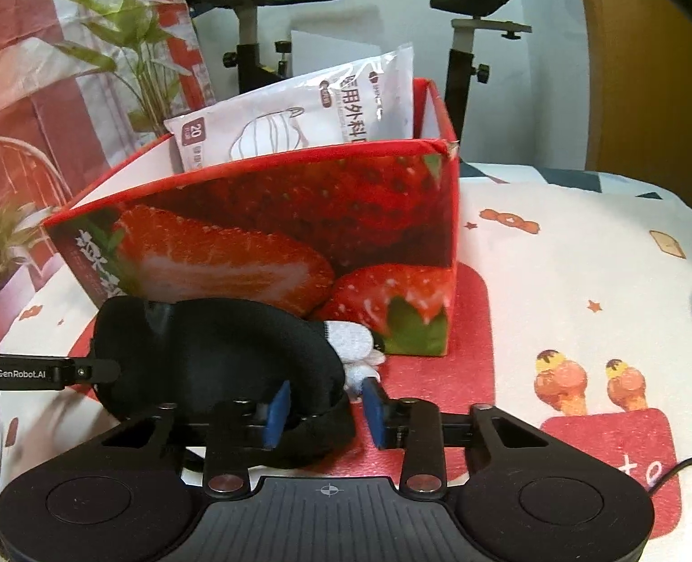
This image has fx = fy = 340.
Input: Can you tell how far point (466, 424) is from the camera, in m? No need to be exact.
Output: I'd say 0.09 m.
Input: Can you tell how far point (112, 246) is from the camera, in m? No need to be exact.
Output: I'd say 0.19 m.
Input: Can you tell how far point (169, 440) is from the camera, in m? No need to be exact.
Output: I'd say 0.07 m.
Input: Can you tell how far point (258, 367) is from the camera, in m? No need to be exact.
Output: I'd say 0.16 m.
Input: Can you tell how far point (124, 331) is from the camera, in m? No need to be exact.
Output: I'd say 0.19 m.
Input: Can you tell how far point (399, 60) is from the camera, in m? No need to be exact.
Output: I'd say 0.25 m.
